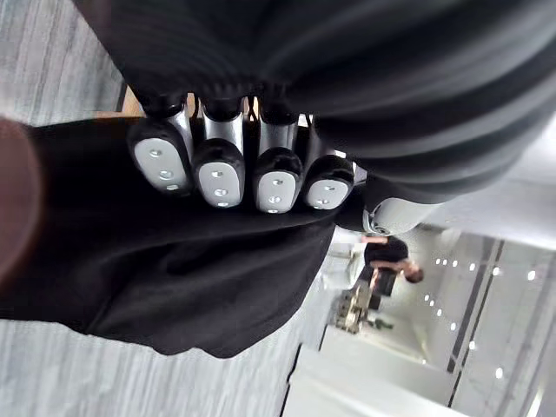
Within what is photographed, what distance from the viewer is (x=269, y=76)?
0.202 feet

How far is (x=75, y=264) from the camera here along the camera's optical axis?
0.086m

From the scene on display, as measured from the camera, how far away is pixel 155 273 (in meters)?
0.093

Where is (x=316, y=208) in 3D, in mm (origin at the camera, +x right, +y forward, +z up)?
(13, 105, 4)

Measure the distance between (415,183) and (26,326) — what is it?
1.042m

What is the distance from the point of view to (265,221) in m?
0.098

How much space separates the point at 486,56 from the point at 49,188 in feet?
0.387

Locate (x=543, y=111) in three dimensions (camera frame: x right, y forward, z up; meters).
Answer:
(0.051, 0.051, 0.021)

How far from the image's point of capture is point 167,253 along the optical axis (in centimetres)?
9.5

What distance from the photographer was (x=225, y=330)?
12.1 centimetres

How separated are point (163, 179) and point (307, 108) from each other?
0.171ft

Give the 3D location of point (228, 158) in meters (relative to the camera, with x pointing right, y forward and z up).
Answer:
(-0.017, 0.079, 0.017)

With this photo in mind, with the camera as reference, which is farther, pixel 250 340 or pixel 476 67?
pixel 250 340

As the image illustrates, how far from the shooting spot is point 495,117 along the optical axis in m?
0.050

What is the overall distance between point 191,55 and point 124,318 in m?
0.088

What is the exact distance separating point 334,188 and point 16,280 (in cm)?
10.6

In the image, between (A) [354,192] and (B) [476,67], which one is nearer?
(B) [476,67]

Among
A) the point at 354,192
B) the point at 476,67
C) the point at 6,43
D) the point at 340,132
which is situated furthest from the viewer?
the point at 6,43

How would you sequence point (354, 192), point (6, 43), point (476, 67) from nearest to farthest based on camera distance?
point (476, 67)
point (354, 192)
point (6, 43)

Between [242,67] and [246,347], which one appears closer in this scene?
[242,67]

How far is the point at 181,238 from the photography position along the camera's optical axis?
9.1 centimetres

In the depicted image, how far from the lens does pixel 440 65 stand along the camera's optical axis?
43 mm

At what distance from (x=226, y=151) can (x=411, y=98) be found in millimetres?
51
